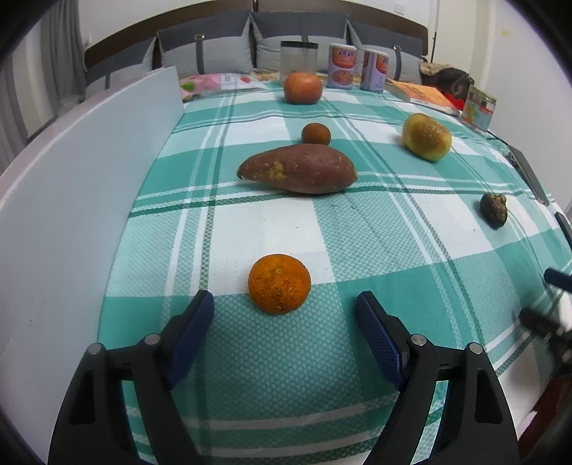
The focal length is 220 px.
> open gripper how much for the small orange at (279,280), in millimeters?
I'd estimate 31 mm.
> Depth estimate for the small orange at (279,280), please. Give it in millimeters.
Somewhere near 103 mm.
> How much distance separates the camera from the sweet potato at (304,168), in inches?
Roughly 6.0 in from the viewpoint.
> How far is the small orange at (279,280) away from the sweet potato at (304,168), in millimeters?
About 87 mm apart.
